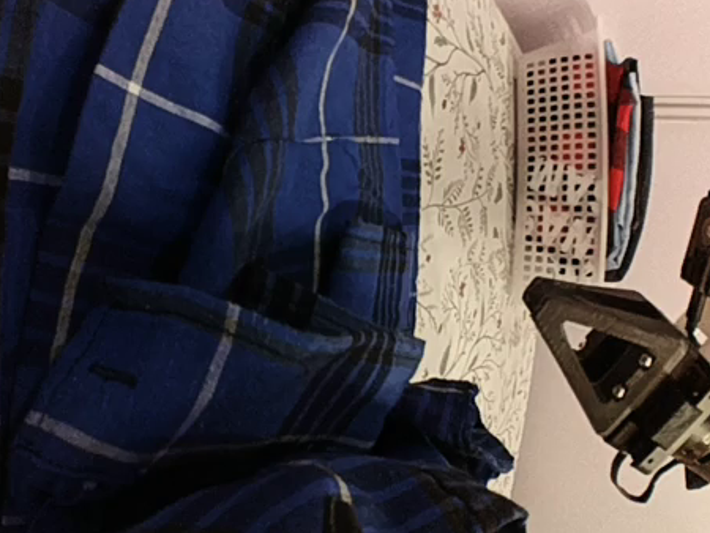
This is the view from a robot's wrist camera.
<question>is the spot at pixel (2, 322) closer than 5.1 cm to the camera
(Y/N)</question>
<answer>N</answer>
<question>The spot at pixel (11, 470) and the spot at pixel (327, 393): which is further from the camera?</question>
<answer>the spot at pixel (327, 393)</answer>
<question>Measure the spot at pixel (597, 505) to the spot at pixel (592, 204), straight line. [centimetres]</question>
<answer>51.5 cm</answer>
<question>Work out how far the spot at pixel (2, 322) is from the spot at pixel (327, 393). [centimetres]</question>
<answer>10.1 cm</answer>
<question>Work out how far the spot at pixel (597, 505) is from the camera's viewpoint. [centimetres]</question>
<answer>72.8 cm</answer>
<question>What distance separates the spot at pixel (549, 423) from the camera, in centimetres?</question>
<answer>77.8 cm</answer>
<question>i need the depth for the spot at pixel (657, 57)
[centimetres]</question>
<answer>59.2 cm</answer>
